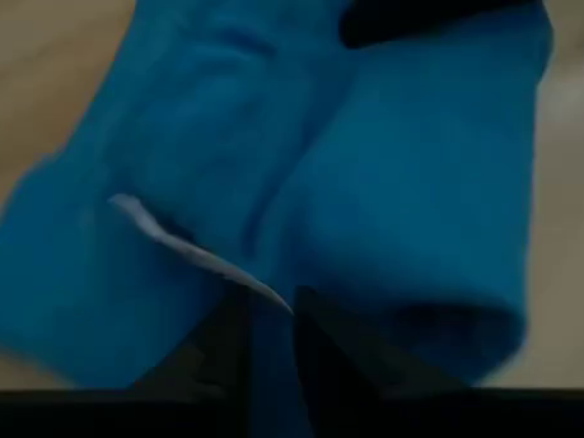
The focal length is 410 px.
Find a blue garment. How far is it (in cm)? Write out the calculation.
Position in the image: (333, 159)
Opposite edges: (13, 194), (529, 194)
Size in the image = 529 − 13 = 516 px
Actual size ≈ 18.5 cm
Depth = focal length × actual size / size in the image = 410 × 18.5 / 516 = 14.7 cm
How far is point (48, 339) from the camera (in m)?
0.116
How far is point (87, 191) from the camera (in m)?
0.138
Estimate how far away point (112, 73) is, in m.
0.163
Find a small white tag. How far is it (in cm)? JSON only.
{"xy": [201, 259], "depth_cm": 12.9}
